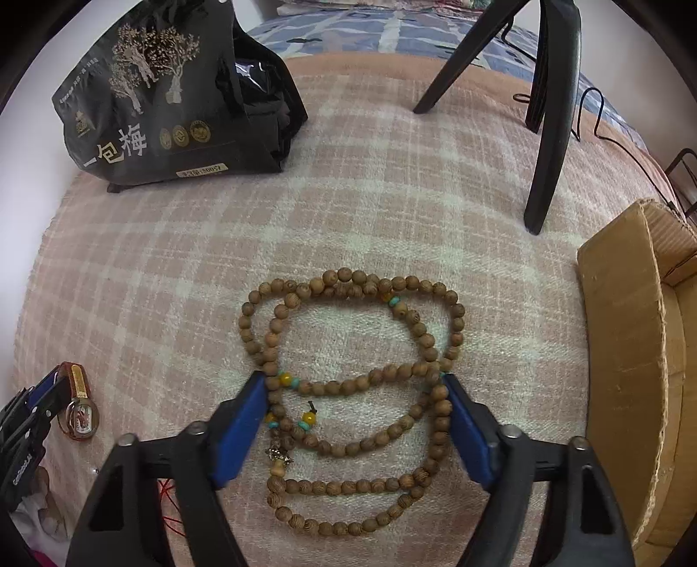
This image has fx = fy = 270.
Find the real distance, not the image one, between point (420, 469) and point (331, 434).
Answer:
About 0.039m.
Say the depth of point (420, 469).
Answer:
Close to 0.089m.
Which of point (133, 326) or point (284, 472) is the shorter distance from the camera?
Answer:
It's point (284, 472).
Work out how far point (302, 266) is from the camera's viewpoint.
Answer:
Roughly 0.122m.
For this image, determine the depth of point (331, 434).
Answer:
0.098m from the camera.
